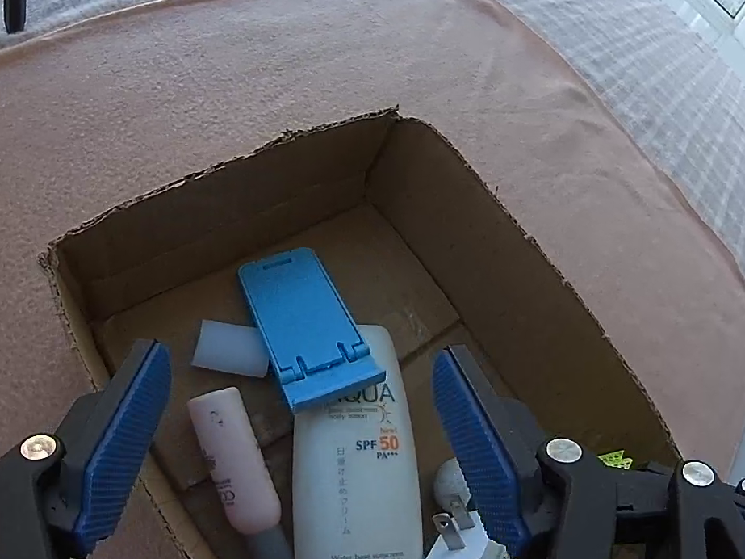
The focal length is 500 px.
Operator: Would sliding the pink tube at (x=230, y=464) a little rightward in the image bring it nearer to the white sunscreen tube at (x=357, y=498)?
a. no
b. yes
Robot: b.
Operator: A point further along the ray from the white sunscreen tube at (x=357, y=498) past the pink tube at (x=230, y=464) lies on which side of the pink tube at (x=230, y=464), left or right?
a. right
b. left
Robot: b.
